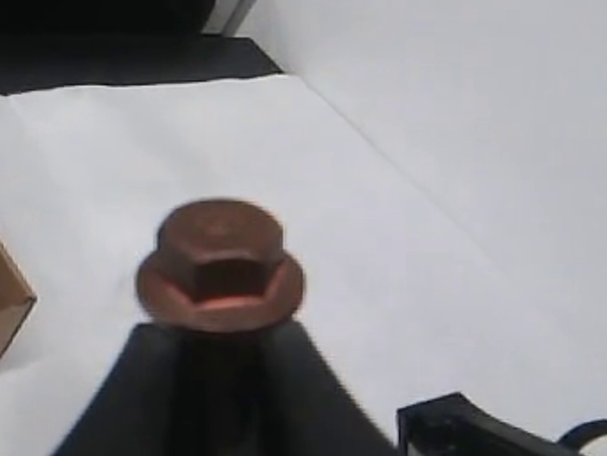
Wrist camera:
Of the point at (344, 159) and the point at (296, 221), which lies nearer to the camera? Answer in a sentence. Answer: Between the point at (344, 159) and the point at (296, 221), the lens is nearest to the point at (296, 221).
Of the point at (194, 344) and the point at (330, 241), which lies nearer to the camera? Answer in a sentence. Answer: Between the point at (194, 344) and the point at (330, 241), the lens is nearest to the point at (194, 344).
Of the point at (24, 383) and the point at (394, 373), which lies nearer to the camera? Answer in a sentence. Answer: Between the point at (24, 383) and the point at (394, 373), the lens is nearest to the point at (24, 383).
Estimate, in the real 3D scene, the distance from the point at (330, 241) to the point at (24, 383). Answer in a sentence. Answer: The distance of the point at (330, 241) from the point at (24, 383) is about 0.310 m.
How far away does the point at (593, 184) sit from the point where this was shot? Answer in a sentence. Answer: The camera depth at the point at (593, 184) is 0.747 m.
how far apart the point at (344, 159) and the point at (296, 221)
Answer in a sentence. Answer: The straight-line distance between the point at (344, 159) and the point at (296, 221) is 0.139 m.
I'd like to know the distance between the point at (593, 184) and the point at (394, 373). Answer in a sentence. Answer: The Euclidean distance from the point at (593, 184) to the point at (394, 373) measures 0.249 m.
